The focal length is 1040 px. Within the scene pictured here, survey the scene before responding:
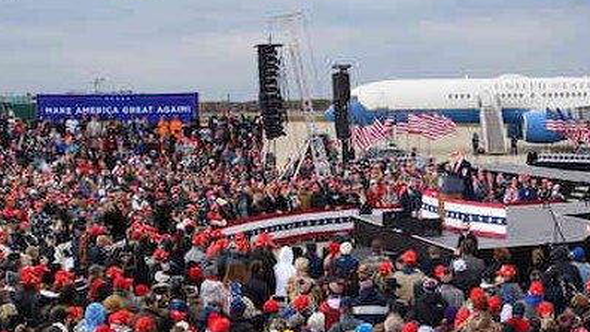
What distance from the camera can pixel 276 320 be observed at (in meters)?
9.65

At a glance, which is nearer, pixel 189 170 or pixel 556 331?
pixel 556 331

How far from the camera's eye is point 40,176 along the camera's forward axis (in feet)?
104

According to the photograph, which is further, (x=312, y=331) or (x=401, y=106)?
(x=401, y=106)

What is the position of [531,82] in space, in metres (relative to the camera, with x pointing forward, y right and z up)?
(61.62, 14.26, 5.05)

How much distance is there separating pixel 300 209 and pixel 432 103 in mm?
38018

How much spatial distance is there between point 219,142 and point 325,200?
18.9 metres

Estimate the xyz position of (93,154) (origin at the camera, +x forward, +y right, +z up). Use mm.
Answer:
(41701, -7797, 467)

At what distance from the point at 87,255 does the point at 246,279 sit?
4.32 m

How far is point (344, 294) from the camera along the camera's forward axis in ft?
39.5

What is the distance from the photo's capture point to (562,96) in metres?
61.9

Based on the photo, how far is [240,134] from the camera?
142ft

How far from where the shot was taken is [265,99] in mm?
32002

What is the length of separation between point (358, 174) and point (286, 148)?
29156 millimetres

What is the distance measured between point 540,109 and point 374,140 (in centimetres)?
2407

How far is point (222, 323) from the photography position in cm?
931

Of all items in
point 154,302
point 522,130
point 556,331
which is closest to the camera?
point 556,331

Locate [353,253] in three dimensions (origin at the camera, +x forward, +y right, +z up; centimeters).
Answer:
(1901, 109, -161)

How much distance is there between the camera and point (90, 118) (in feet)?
148

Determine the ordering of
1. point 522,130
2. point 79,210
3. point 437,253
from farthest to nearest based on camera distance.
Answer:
point 522,130, point 79,210, point 437,253

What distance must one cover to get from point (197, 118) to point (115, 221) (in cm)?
2476

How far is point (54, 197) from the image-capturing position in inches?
986
